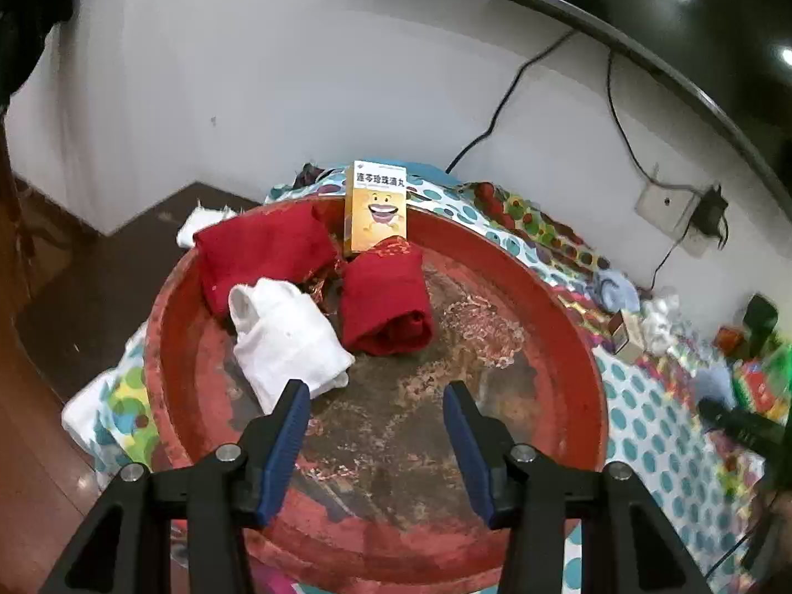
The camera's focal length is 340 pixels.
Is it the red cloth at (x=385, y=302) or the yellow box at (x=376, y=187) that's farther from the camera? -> The yellow box
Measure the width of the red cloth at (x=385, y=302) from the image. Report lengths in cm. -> Approx. 6.0 cm
